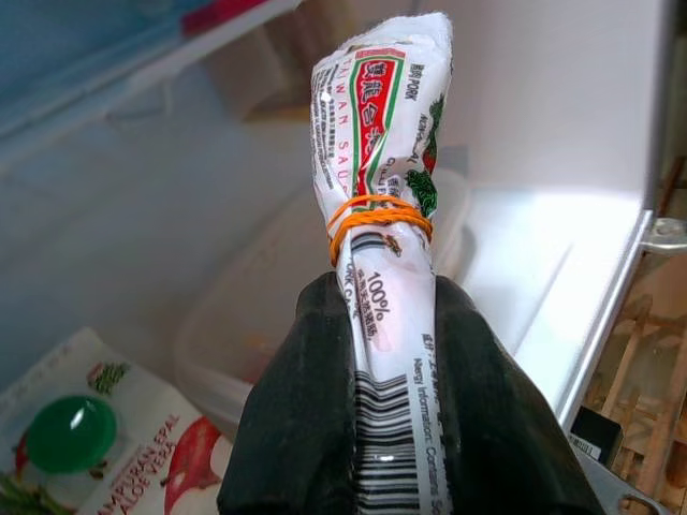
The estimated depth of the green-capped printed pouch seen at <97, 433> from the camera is 18.0 centimetres.
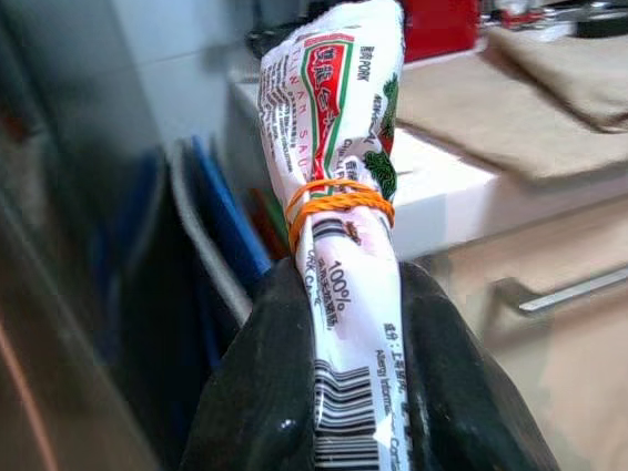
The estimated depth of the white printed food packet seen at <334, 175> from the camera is 9.4 centimetres.
